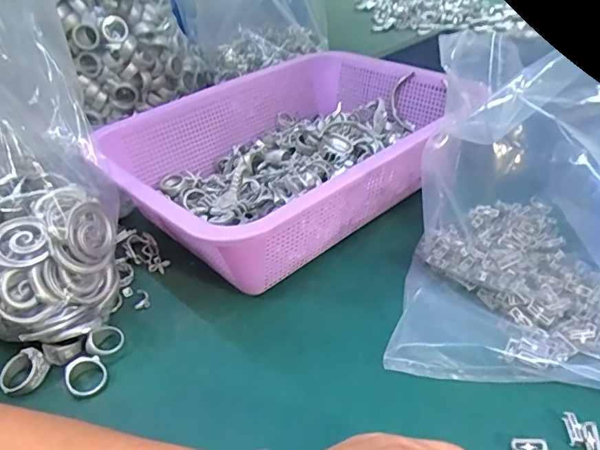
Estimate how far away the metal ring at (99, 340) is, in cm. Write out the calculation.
Endpoints: (85, 341), (124, 341)
Actual span ~ 2.5 cm
Span in pixels = 124 - 85 = 39 px
Focal length ~ 500 px
Distance = focal length * actual span / span in pixels = 500 * 2.5 / 39 = 32.1 cm
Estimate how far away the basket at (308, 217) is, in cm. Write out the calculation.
Endpoints: (122, 190), (444, 74)
Actual span ~ 29.7 cm
Span in pixels = sqrt((444 - 122)**2 + (190 - 74)**2) = 342 px
Distance = focal length * actual span / span in pixels = 500 * 29.7 / 342 = 43.4 cm
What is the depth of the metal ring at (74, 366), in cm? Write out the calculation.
Endpoints: (64, 376), (107, 376)
Actual span ~ 2.6 cm
Span in pixels = 107 - 64 = 43 px
Distance = focal length * actual span / span in pixels = 500 * 2.6 / 43 = 30.2 cm
